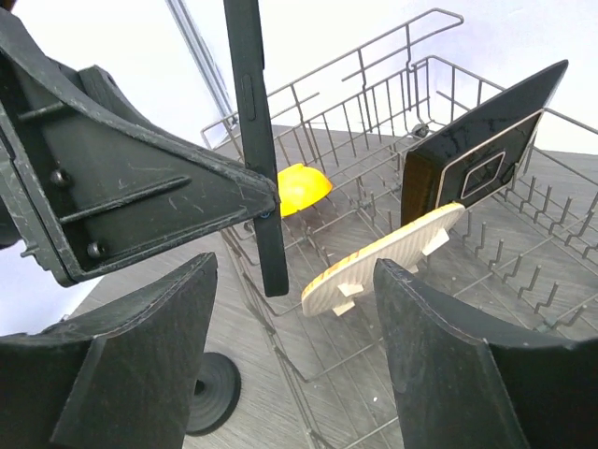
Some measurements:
From the fingertips, the distance to the thin black board at 482,159 comes to 36 centimetres.
In the gripper's forward direction, the gap from the tips to the pale woven board at 391,252 measures 12 centimetres.
To grasp the pale woven board at 391,252, the jaws have to slide right.
